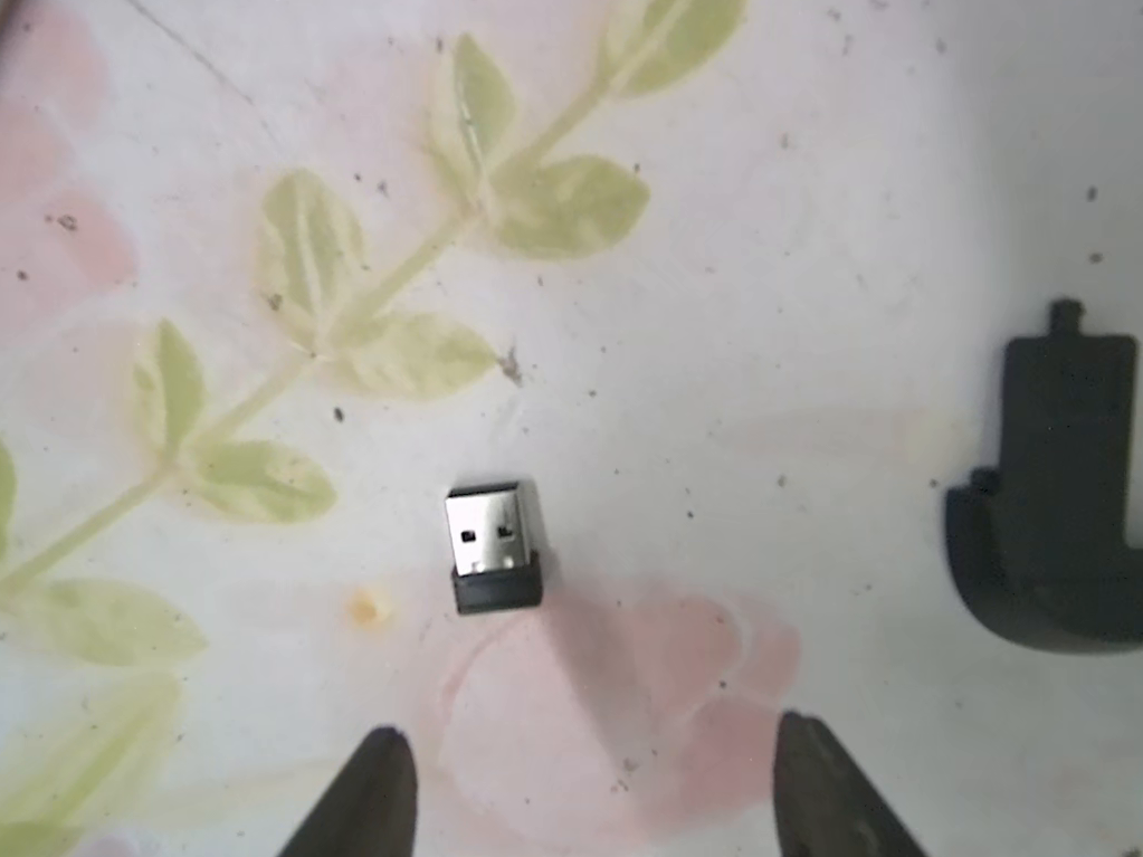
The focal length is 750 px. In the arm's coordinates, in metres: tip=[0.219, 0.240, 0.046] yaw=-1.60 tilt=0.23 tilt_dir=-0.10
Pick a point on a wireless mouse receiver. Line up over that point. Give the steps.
Wireless mouse receiver: at (495, 543)
Spot straight below the gripper: (588, 601)
Error right in the image: about -0.015 m
Error up in the image: about 0.012 m
Image right, in the arm's axes = (cos(yaw), sin(yaw)) = (cos(-1.60), sin(-1.60)) = (-0.029, -1.000)
Image up, in the arm's axes = (-sin(yaw), cos(yaw)) = (1.000, -0.029)
Move = error right * image right + error up * image up = -0.015 * (-0.029, -1.000) + 0.012 * (1.000, -0.029) = (0.012, 0.015) m
Target = tip + move = (0.219, 0.240) + (0.012, 0.015) = (0.231, 0.255) m
Distance to move = sqrt(0.012^2 + 0.015^2) = 0.019 m
Lined up already (within 0.02 m)? 0.019 < 0.02, so yes
